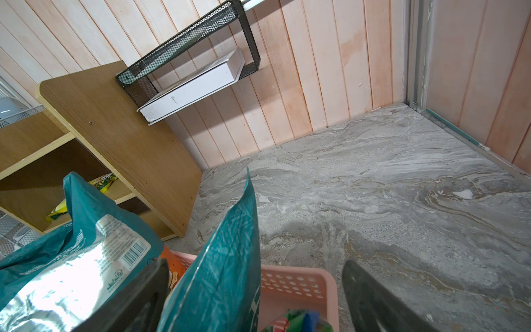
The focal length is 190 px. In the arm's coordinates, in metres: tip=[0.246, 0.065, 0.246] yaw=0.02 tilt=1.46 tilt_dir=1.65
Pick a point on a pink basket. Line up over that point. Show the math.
Pink basket: pixel (294, 287)
Spot straight below the gripper: (299, 324)
Gap right in the image ≈ -0.031 m
Gap up in the image ≈ 0.079 m
Image right, in the arm's axes = (cos(yaw), sin(yaw)) = (cos(0.02), sin(0.02)) = (1.000, 0.020)
Image up, in the arm's axes = (-sin(yaw), cos(yaw)) = (-0.020, 1.000)
Move = gap right × image right + gap up × image up = -0.031 × (1.000, 0.020) + 0.079 × (-0.020, 1.000) = (-0.033, 0.078) m
Target = tip + move = (0.246, 0.065) + (-0.033, 0.078) = (0.213, 0.143) m
Length of the move = √((-0.033)² + 0.078²) = 0.085 m
Lined up already (within 0.02 m)? 0.085 ≥ 0.02, so no
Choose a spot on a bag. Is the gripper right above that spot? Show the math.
Bag: pixel (61, 275)
Spot straight below the gripper: (299, 324)
Gap right in the image ≈ -0.213 m
Gap up in the image ≈ 0.042 m
Image right, in the arm's axes = (cos(yaw), sin(yaw)) = (cos(0.02), sin(0.02)) = (1.000, 0.020)
Image up, in the arm's axes = (-sin(yaw), cos(yaw)) = (-0.020, 1.000)
Move = gap right × image right + gap up × image up = -0.213 × (1.000, 0.020) + 0.042 × (-0.020, 1.000) = (-0.214, 0.038) m
Target = tip + move = (0.246, 0.065) + (-0.214, 0.038) = (0.032, 0.103) m
Length of the move = √((-0.214)² + 0.038²) = 0.217 m
Lined up (within 0.02 m)? 0.217 ≥ 0.02, so no
